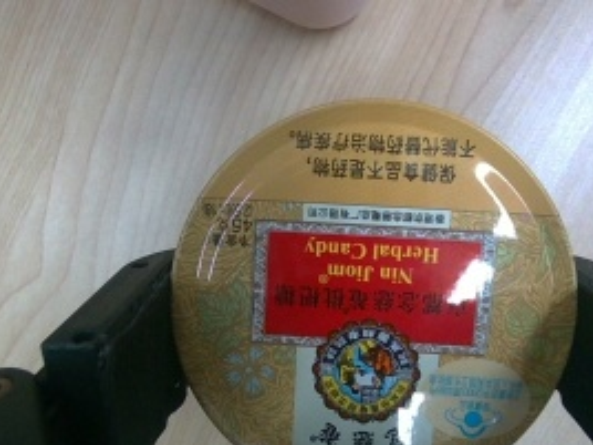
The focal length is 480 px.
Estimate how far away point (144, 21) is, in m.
0.182
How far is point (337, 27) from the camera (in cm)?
17.6
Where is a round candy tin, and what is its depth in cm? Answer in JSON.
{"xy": [375, 275], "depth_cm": 8.0}
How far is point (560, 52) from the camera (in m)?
0.171
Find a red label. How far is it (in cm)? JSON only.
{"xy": [344, 277], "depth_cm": 8.1}
